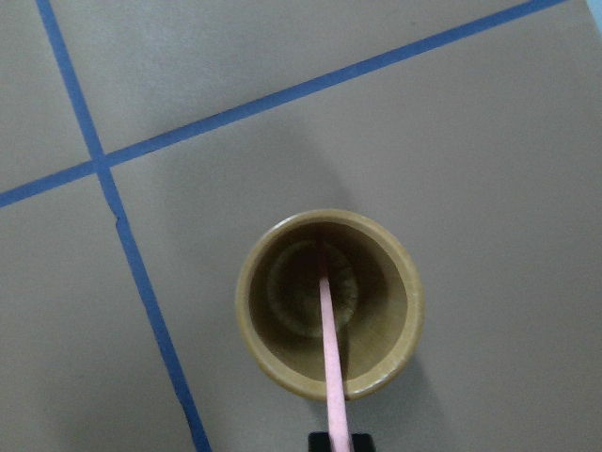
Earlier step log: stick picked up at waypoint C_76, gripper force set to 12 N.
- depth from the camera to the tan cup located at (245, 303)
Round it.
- 20 cm
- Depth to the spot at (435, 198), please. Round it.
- 32 cm
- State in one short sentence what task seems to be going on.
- The gripper seems to be putting a pink stick into a tan cup or taking it out.
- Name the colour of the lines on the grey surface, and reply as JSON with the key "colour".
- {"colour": "blue"}
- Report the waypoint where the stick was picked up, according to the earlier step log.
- Waypoint C_76
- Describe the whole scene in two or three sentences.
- A tan, round, open container sits on a grey surface crossed by blue lines. A thin pink stick extends from the bottom edge of the view over the container, with its far end at the container's opening. A small patch of light blue shows in the top right corner.
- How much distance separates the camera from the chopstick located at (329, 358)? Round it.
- 18 cm
